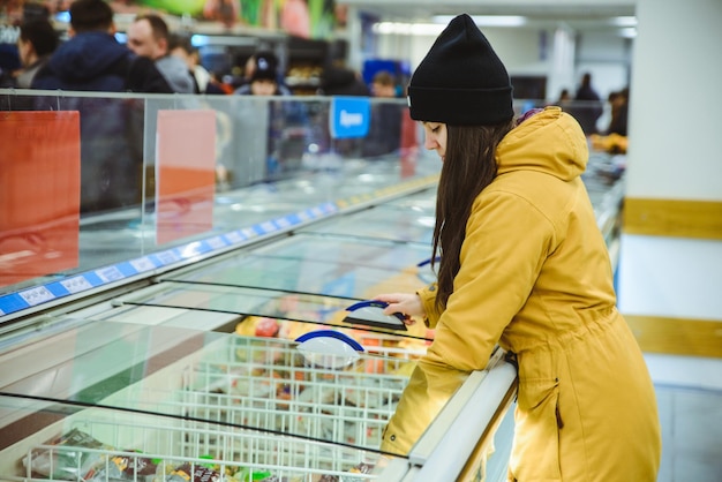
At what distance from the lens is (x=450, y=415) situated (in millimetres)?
1661

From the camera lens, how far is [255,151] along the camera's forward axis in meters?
4.58

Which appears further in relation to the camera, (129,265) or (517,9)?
(517,9)

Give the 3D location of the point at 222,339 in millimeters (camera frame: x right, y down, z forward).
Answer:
(-353, 251, 2318)

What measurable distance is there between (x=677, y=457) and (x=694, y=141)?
1.74 metres

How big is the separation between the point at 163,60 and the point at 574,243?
380cm

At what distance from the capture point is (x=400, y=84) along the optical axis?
10086 mm

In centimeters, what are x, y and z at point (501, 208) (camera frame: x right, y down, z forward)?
(28, -7, 181)

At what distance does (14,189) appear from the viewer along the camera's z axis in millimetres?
2312

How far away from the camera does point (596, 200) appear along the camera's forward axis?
5.17 metres

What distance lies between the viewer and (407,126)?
263 inches

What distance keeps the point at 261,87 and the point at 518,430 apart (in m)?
4.86

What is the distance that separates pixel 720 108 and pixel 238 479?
399cm

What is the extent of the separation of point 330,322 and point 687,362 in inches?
133

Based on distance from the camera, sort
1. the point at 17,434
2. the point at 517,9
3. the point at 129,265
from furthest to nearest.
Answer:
the point at 517,9
the point at 129,265
the point at 17,434

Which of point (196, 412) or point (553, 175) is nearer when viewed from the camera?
point (553, 175)

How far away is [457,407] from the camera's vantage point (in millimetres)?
1701

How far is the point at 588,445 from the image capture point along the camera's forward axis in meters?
1.92

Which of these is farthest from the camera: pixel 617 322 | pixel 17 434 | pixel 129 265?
pixel 129 265

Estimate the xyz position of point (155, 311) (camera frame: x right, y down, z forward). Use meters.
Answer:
(-0.58, 0.20, 2.56)

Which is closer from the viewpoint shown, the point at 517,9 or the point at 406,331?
the point at 406,331

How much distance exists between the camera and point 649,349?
206 inches

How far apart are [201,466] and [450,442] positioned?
0.64 metres
